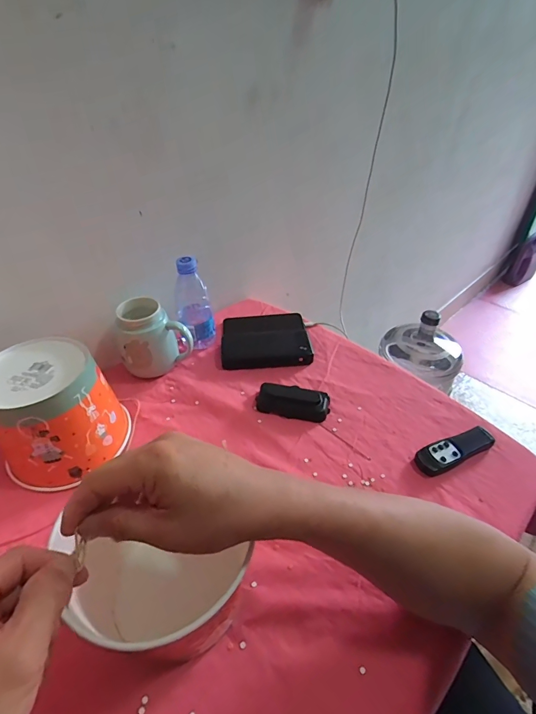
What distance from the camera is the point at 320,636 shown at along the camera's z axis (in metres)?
0.374

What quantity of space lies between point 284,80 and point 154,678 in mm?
859

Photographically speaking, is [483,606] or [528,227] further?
[528,227]

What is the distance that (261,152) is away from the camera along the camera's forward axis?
2.562 ft

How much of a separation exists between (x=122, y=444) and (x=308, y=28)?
73.5 cm

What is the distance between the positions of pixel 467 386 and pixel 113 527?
176.8 cm

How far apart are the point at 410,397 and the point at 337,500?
14.27 inches

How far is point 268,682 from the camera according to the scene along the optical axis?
1.140ft

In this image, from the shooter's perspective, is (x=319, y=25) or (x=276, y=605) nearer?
(x=276, y=605)

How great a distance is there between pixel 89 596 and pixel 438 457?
432 millimetres

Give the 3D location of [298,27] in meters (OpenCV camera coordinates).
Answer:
(0.051, -0.544, 0.644)

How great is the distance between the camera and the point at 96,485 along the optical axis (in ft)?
0.838

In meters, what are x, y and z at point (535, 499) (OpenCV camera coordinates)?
(0.342, 0.182, 0.498)

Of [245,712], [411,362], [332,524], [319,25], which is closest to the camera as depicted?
[332,524]

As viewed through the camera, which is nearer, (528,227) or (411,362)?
(411,362)

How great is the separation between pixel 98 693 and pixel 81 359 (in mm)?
341

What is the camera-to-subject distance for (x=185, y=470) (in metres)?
0.258

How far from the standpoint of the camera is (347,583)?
401mm

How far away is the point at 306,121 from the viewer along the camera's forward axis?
75.2 centimetres

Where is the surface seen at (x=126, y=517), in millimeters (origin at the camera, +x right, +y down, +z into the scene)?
(-94, 107, 259)

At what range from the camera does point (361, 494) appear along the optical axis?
0.313 m

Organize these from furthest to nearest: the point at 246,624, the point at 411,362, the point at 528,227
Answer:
the point at 528,227, the point at 411,362, the point at 246,624

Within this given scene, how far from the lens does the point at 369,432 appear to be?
55.9 cm
